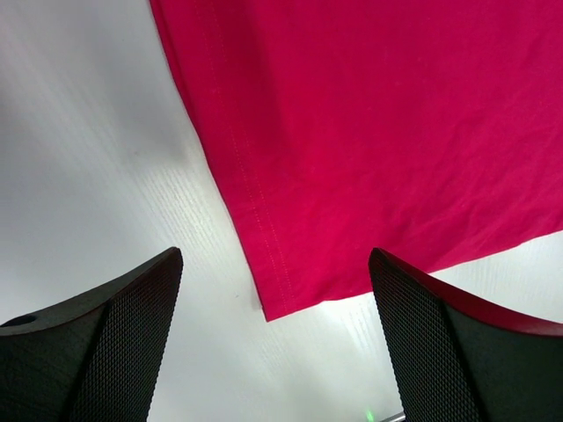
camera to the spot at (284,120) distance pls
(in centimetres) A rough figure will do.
18 cm
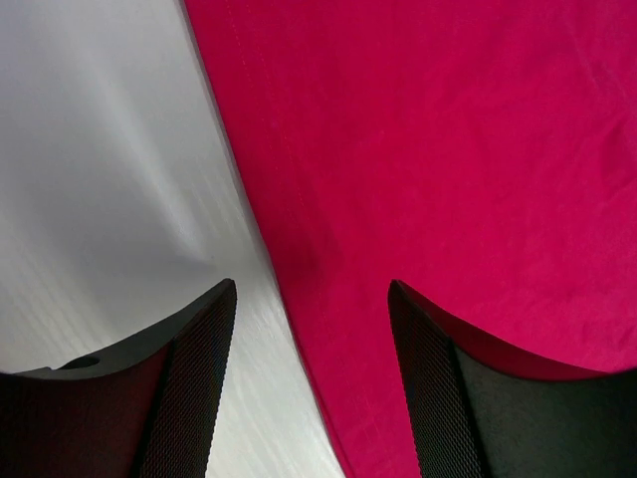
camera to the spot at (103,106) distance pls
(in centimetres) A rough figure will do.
13 cm
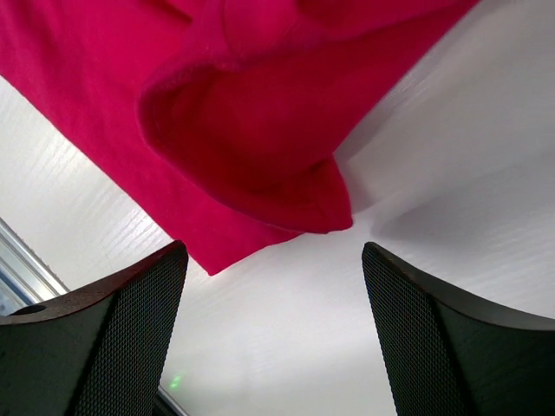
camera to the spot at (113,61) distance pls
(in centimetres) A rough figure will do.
16 cm
